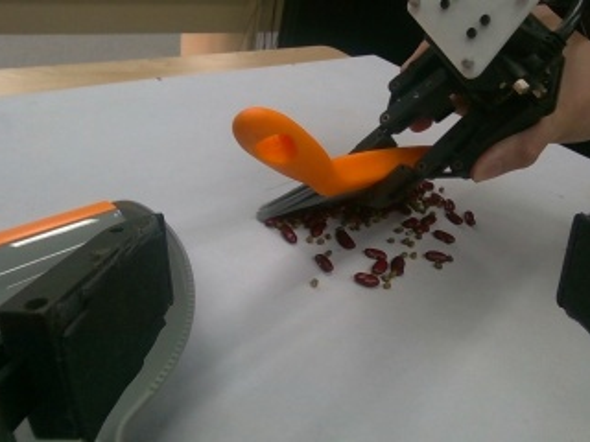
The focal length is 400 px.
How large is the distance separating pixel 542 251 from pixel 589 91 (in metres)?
0.143

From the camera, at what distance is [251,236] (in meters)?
0.267

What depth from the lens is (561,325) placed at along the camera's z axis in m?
0.254

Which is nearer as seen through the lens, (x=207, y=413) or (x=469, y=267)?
(x=207, y=413)

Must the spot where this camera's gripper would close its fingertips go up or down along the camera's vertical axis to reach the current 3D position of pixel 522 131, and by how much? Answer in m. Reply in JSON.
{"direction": "up", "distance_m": 0.053}

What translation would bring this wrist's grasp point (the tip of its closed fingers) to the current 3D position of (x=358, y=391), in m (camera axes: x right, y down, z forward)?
(0.014, 0.082, 0.083)

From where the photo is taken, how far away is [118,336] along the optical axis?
7.2cm

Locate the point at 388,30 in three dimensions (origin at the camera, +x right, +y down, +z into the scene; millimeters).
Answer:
(259, -529, 1089)

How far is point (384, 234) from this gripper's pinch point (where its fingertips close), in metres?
0.191

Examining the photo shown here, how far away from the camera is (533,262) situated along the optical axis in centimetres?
30.4

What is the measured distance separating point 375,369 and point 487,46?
0.531 feet

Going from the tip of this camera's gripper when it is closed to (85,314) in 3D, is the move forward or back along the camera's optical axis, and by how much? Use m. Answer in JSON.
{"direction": "back", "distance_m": 0.047}

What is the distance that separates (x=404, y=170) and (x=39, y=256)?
20.8 cm

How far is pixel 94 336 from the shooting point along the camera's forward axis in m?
0.066

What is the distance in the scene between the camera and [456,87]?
0.777ft

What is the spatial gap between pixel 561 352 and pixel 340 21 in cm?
123.8

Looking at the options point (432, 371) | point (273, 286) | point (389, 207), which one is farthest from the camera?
point (389, 207)

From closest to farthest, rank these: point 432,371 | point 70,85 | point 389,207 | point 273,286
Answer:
point 432,371 → point 273,286 → point 389,207 → point 70,85

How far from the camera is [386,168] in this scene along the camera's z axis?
253 millimetres

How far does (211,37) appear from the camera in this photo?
1816 mm

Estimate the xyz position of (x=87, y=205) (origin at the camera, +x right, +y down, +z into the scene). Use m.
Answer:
(-0.129, -0.010, 0.259)

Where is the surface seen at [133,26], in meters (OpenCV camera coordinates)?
(-0.594, -0.721, 1.518)

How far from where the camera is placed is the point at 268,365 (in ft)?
0.645

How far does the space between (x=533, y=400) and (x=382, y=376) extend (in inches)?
3.35

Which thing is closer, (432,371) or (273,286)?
(432,371)

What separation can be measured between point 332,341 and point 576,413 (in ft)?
0.449

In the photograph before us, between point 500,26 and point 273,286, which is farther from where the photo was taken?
point 273,286
